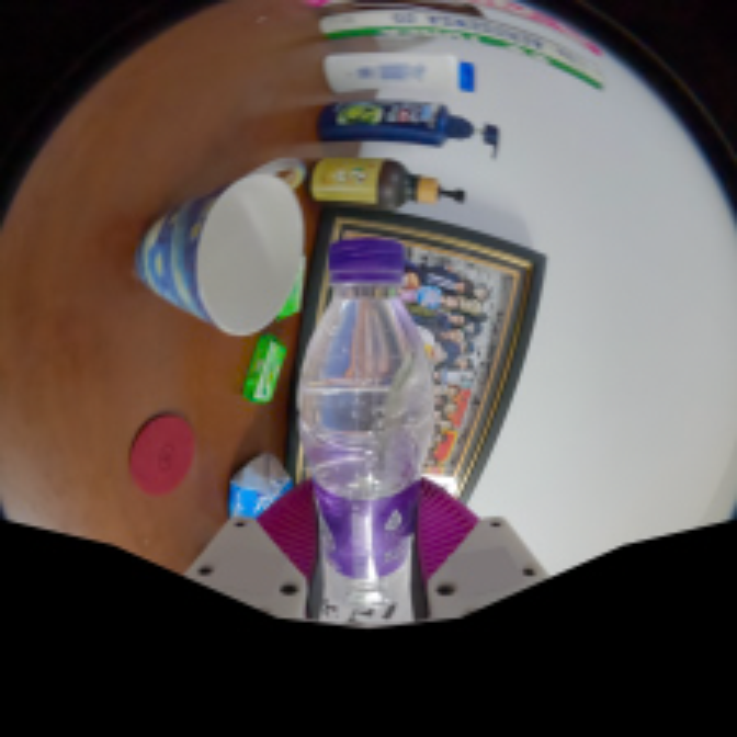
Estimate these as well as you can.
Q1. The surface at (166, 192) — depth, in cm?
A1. approx. 14.3 centimetres

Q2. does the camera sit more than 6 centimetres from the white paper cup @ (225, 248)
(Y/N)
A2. Y

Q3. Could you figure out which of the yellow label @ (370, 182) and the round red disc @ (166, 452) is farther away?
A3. the yellow label

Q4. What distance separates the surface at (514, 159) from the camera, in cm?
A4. approx. 35.6 centimetres

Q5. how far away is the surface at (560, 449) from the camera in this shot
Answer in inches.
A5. approx. 18.9 inches

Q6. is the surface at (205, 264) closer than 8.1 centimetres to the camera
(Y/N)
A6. N

